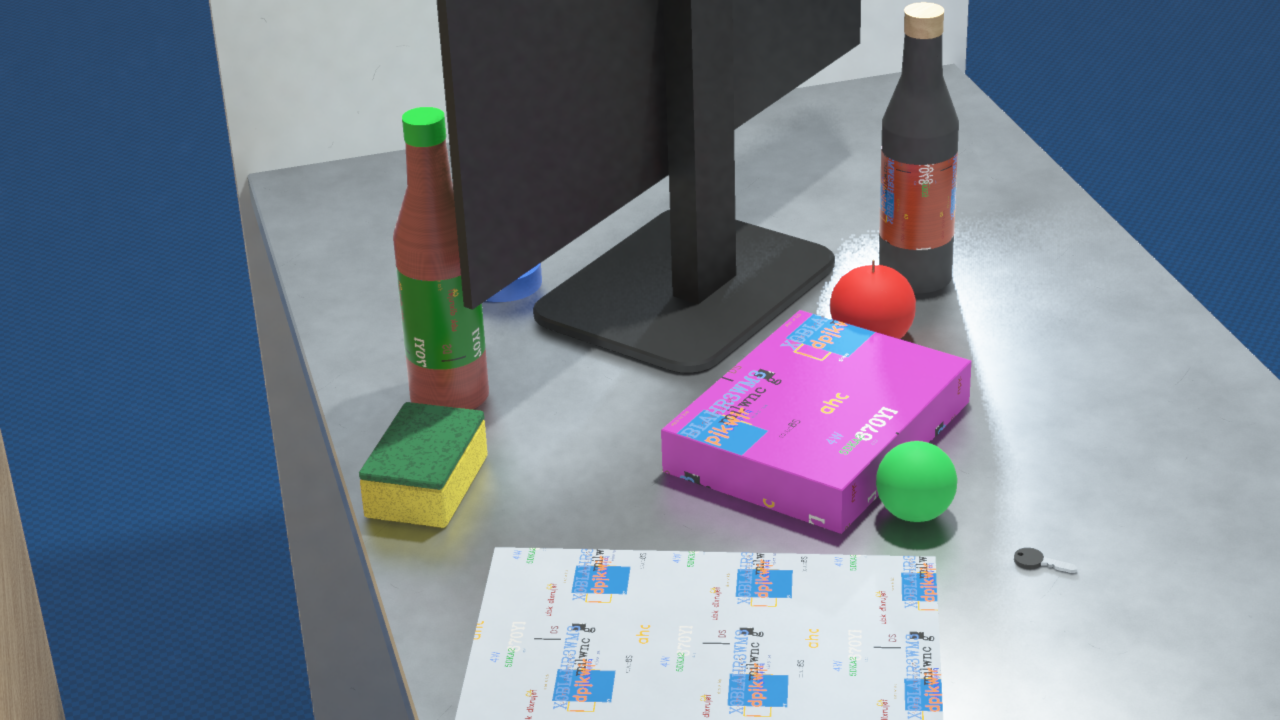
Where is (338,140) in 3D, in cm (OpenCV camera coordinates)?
(-27.4, -20.0, 200.8)

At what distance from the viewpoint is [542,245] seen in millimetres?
1594

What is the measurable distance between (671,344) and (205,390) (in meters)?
1.52

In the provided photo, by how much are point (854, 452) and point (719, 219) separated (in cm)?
29.5

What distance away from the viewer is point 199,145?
3.76 m

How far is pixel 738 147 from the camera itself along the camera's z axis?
6.596 feet

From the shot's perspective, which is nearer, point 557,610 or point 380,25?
point 557,610

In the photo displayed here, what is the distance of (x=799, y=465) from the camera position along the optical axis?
150.7cm

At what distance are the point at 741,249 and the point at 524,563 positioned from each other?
441 mm

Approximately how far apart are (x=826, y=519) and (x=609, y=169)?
322 mm

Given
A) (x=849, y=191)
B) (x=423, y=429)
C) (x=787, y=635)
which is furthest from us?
(x=849, y=191)

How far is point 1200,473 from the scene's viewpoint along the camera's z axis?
1.55 m

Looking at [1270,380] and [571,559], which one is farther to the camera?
[1270,380]

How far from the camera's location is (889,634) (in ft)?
4.62

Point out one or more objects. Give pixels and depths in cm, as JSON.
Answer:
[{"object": "monitor", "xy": [611, 132], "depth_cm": 162.7}, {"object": "ball", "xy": [916, 481], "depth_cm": 147.5}]

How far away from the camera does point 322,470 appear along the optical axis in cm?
218.1

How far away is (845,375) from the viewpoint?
5.259 ft

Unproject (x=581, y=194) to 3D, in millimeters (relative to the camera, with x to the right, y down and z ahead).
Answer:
(-43, -121, 1617)
